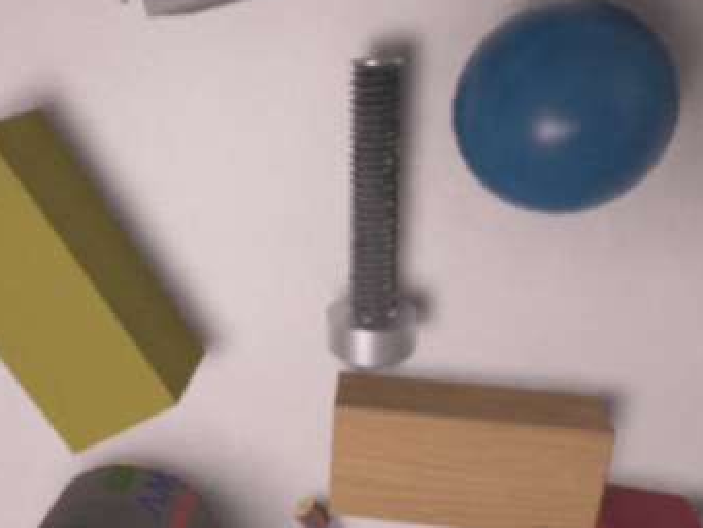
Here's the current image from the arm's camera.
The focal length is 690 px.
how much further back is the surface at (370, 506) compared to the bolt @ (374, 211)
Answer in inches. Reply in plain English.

Something like 1.3 inches.

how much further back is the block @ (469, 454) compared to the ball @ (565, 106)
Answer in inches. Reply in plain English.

Something like 2.8 inches.

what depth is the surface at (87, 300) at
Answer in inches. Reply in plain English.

Looks like 8.3 inches.

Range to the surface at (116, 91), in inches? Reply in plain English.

The surface at (116, 91) sits about 8.8 inches away.

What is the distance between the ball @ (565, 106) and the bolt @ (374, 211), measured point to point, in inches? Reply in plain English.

roughly 2.6 inches

